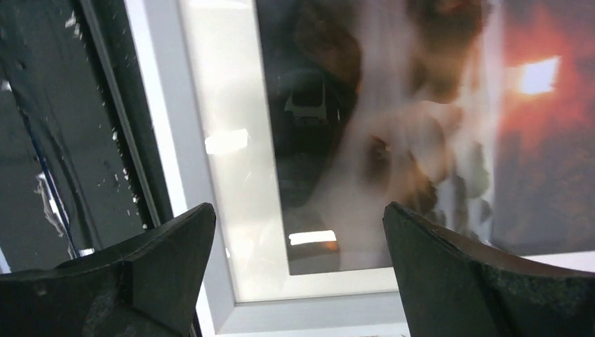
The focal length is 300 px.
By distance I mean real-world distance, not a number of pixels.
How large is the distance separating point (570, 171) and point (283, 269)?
224 mm

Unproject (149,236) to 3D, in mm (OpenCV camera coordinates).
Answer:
(-50, 21, 100)

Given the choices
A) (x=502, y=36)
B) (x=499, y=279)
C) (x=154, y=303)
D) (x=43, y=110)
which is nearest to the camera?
(x=499, y=279)

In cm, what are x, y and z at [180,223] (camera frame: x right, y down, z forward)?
(-4.5, 1.9, 11.3)

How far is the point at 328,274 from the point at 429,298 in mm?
150

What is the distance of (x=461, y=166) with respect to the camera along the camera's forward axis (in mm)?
218

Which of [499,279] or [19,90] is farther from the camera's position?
[19,90]

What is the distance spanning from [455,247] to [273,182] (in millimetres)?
154

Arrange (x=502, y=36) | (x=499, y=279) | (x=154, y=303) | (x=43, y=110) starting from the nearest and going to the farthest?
(x=499, y=279), (x=154, y=303), (x=502, y=36), (x=43, y=110)

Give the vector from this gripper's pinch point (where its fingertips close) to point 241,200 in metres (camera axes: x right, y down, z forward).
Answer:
(-0.044, 0.003, 0.081)

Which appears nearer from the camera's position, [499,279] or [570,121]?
[499,279]

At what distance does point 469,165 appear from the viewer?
218 mm

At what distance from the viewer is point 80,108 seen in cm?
21.8

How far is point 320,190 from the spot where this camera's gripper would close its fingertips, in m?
0.08

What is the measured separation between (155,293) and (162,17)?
18.0cm

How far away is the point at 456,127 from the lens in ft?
0.70

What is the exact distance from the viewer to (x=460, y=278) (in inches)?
3.07

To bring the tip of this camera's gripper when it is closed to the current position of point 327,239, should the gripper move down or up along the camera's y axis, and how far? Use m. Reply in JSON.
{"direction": "down", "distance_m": 0.033}

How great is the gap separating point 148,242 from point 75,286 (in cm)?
3.5

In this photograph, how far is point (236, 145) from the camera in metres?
0.22

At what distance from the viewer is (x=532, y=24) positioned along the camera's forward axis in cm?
19.7

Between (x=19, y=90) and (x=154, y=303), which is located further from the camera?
(x=19, y=90)

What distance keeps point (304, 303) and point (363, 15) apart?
21.9cm

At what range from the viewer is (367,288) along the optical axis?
0.793 feet

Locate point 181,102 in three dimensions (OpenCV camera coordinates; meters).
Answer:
(-0.081, -0.048, 0.206)

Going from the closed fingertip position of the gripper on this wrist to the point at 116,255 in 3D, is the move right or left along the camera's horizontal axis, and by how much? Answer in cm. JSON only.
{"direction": "left", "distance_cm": 4.9}

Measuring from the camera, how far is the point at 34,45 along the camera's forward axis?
0.687ft
